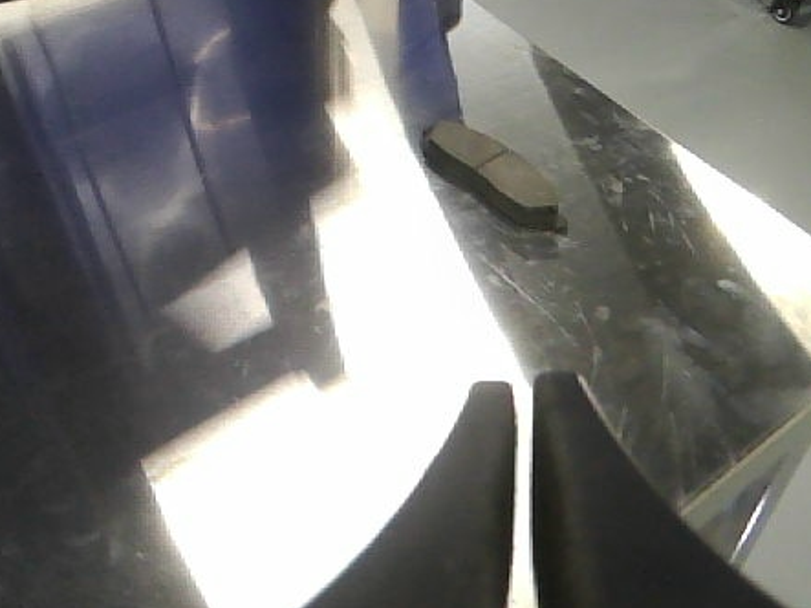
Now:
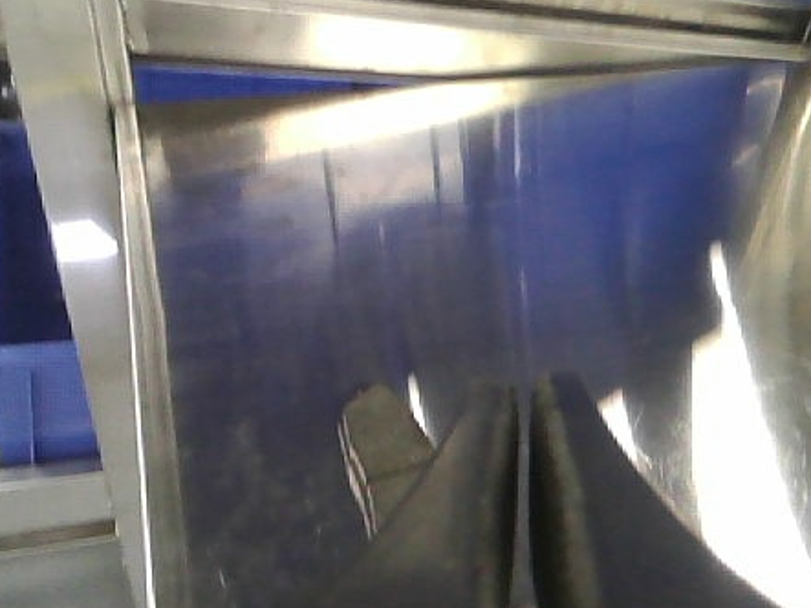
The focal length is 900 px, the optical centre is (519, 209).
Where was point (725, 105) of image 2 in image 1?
[218, 2]
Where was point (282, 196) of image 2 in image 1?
out of view
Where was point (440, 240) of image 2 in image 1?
out of view
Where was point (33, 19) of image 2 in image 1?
out of view
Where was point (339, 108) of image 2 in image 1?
out of view
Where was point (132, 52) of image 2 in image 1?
out of view
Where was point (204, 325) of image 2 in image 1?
out of view
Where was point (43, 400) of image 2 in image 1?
out of view
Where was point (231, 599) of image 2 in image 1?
out of view
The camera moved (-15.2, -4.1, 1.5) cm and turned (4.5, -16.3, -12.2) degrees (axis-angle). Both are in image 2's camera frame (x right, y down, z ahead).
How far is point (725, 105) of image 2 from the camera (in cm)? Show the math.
Same point in image 1: (218, 2)
Lens distortion: small
Corrected for the turn = (218, 2) rotated by (-4.5, 16.3, 12.2) degrees = (525, 54)
Shift in x = 525 - 725 = -200 px
Pixels from centre = 525 - 519 = 6 px
Depth = (focal length · move right - pixels from centre · move ahead) / shift = (900 · (-15.2) - 6 · 1.5) / (-200) = (-13680 - 9) / (-200) = -13689 / (-200) = 68.4 cm
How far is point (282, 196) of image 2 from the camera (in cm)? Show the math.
Same point in image 1: out of view, so can't triangulate
Depth ≈ 52.6 cm
